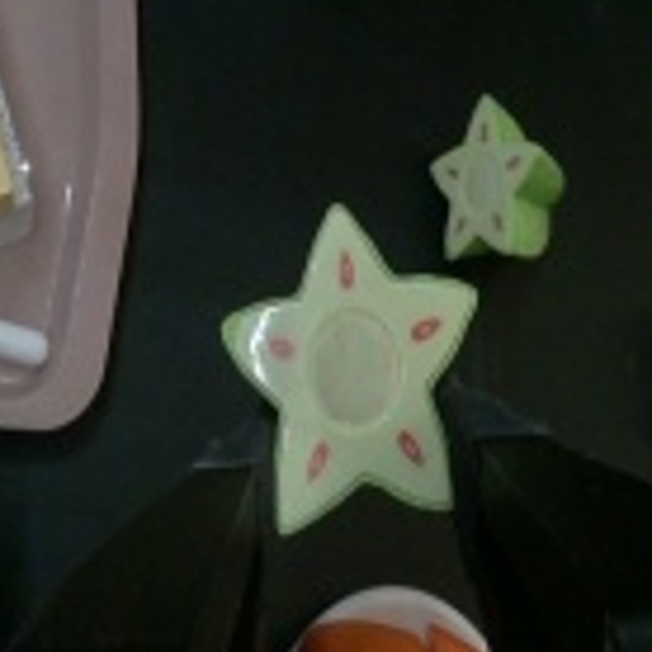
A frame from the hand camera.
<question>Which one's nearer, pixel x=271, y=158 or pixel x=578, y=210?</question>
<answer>The closer one is pixel x=271, y=158.</answer>
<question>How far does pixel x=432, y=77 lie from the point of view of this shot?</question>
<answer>The camera is 320 millimeters from pixel x=432, y=77.</answer>
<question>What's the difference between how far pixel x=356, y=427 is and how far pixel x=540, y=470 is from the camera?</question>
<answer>My estimate is 26 millimeters.</answer>
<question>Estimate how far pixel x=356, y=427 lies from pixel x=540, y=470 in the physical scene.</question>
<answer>It comes to 36 millimeters.</answer>
